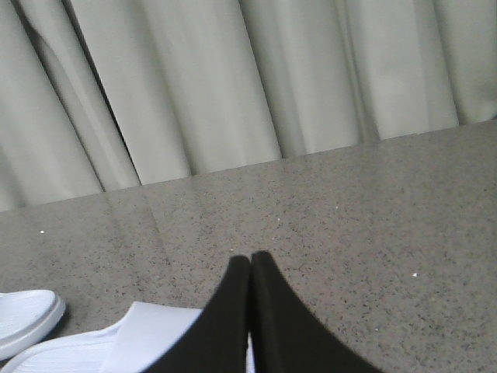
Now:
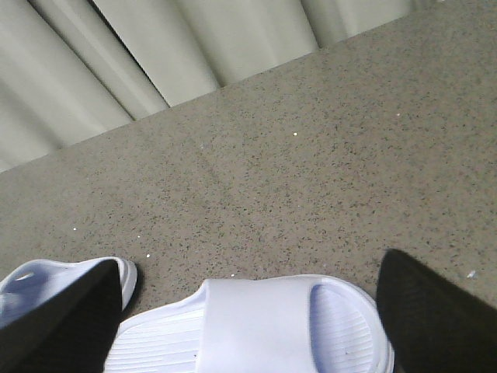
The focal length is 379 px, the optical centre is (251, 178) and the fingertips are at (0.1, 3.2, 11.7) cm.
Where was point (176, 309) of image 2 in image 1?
[96, 337]
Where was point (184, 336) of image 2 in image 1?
[95, 363]
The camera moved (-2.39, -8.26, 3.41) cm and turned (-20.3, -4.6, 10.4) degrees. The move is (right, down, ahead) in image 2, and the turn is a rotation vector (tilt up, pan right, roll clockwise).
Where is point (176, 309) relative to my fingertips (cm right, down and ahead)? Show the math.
Match in image 1: (96, 337)
Lens distortion: small
Corrected for the turn = (96, 337) rotated by (20.3, 4.6, -10.4) degrees = (158, 212)
Parallax in y = 212 - 309 = -97 px
Pixels from centre = 212 - 178 = 34 px
Depth = (focal length × move down - pixels from centre × move ahead) / parallax = (379 × (-8.26) - 34 × 3.41) / (-97) = (-3130.54 - 115.94) / (-97) = -3246.48 / (-97) = 33.5 cm
Right of the camera = (x - centre x) × depth / focal length = (176 - 251) × 33.5 / 379 = -6.6 cm
Down from the camera = (y - centre y) × depth / focal length = (309 - 178) × 33.5 / 379 = 11.6 cm
Offset = (right, down, depth) - fingertips = (-6.6, 11.6, 33.5) - (0.1, 3.2, 11.7) = (-6.7, 8.4, 21.8) cm
Would closing now pinch that exact spot? no
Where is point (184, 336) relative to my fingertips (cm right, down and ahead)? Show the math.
Match in image 1: (95, 363)
Lens distortion: small
Corrected for the turn = (95, 363) rotated by (20.3, 4.6, -10.4) degrees = (164, 233)
Parallax in y = 233 - 336 = -103 px
Pixels from centre = 233 - 178 = 55 px
Depth = (focal length × move down - pixels from centre × move ahead) / parallax = (379 × (-8.26) - 55 × 3.41) / (-103) = (-3130.54 - 187.55) / (-103) = -3318.09 / (-103) = 32.2 cm
Right of the camera ≈ -5.6 cm
Down from the camera ≈ 13.3 cm
Offset = (right, down, depth) - fingertips = (-5.6, 13.3, 32.2) - (0.1, 3.2, 11.7) = (-5.7, 10.1, 20.5) cm
Would closing now pinch that exact spot? no
